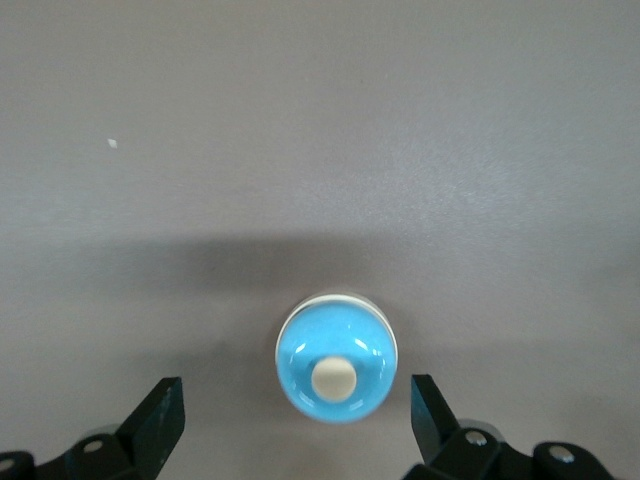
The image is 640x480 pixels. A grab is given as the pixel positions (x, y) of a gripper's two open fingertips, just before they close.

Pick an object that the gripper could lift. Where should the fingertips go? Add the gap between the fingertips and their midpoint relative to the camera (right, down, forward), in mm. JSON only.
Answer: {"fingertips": [[261, 339], [415, 358]], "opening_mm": 79, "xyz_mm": [8, 55, 198]}

